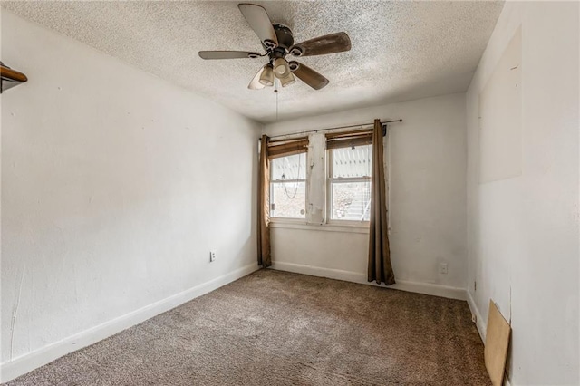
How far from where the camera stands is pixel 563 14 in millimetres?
1009

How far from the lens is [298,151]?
407cm

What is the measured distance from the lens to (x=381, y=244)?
3.28 m

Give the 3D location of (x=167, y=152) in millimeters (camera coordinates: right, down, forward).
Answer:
(-1302, -428, 2795)

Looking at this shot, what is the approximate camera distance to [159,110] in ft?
8.90

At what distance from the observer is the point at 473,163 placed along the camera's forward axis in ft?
8.82

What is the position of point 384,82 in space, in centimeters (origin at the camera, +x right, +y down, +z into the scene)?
(102, -119, 284)

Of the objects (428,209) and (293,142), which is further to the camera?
(293,142)

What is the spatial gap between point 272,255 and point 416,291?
6.90 feet

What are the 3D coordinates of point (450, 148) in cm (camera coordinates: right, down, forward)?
(190, -53, 312)

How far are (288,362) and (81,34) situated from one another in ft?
9.52

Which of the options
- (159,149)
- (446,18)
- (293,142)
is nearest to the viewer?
(446,18)

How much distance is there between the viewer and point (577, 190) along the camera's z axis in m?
0.92

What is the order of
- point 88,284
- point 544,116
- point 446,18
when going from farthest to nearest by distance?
1. point 88,284
2. point 446,18
3. point 544,116

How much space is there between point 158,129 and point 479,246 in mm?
3332

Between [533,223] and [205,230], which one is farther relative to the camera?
[205,230]

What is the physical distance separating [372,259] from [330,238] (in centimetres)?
69

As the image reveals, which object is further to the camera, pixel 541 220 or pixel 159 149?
pixel 159 149

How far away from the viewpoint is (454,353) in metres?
1.96

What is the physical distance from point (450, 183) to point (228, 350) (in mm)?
2925

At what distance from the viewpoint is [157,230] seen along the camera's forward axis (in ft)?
8.83

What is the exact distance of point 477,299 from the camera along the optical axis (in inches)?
97.7

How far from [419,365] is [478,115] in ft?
7.14
